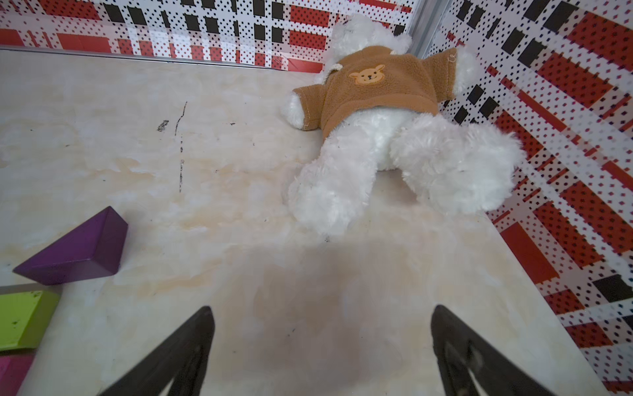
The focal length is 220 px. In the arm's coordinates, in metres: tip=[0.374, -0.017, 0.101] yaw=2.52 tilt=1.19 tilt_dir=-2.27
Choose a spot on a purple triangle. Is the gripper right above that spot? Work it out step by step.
Purple triangle: pixel (78, 249)
Where the gripper would land: (297, 354)
Gap right in the picture ~ -0.154 m
Gap up in the picture ~ 0.046 m
Picture right, in the arm's axes = (cos(yaw), sin(yaw)) = (cos(2.52), sin(2.52)) = (-0.813, 0.582)
Picture up, in the arm's axes = (-sin(yaw), cos(yaw)) = (-0.582, -0.813)
Move = gap right * picture right + gap up * picture up = -0.154 * (-0.813, 0.582) + 0.046 * (-0.582, -0.813) = (0.098, -0.127) m
Goal = tip + move = (0.374, -0.017) + (0.098, -0.127) = (0.472, -0.144) m
Length of the move = sqrt(0.098**2 + (-0.127)**2) = 0.160 m
Lined up (within 0.02 m)? 0.160 >= 0.02, so no
